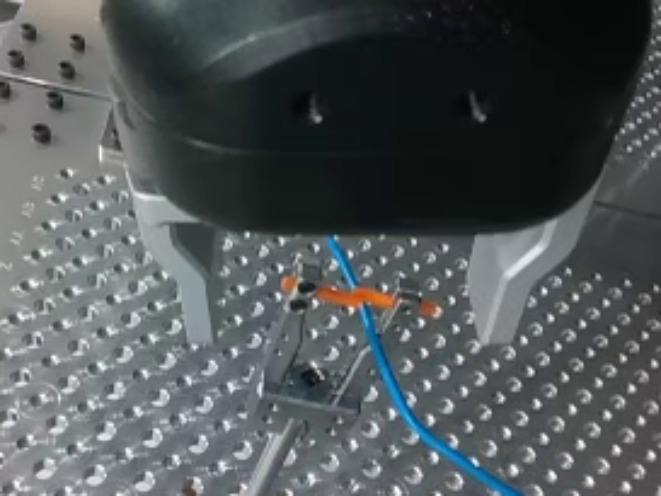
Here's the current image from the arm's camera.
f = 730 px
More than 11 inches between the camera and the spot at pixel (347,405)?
no
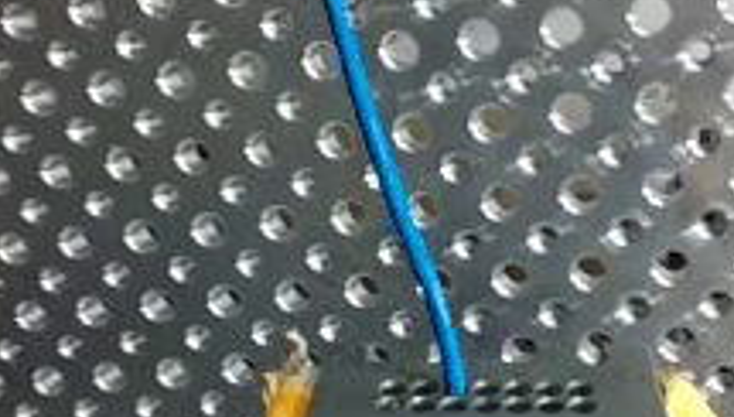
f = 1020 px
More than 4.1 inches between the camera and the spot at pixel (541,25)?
yes
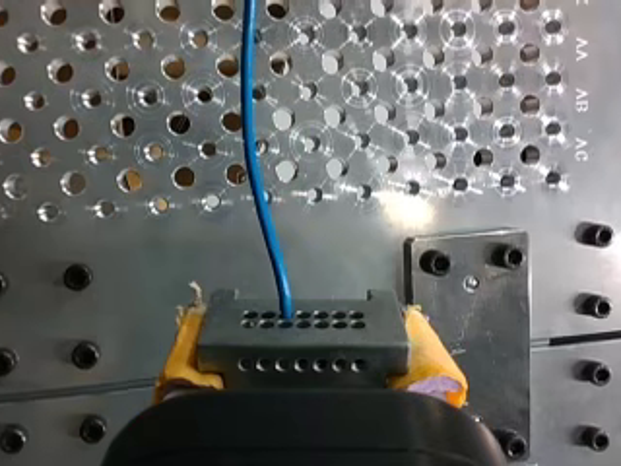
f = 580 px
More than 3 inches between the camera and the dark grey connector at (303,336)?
yes
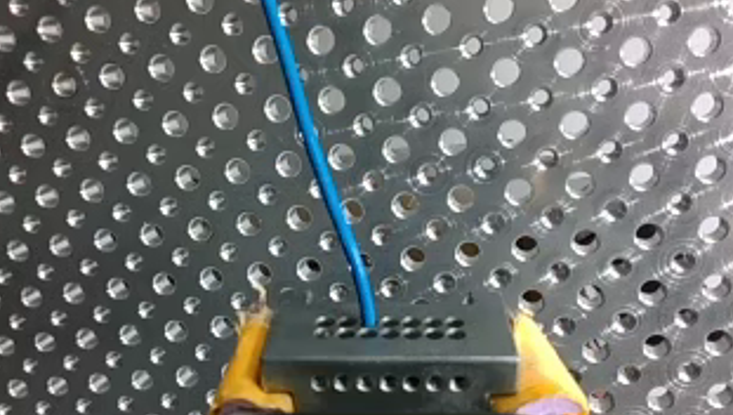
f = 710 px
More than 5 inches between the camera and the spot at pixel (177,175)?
yes
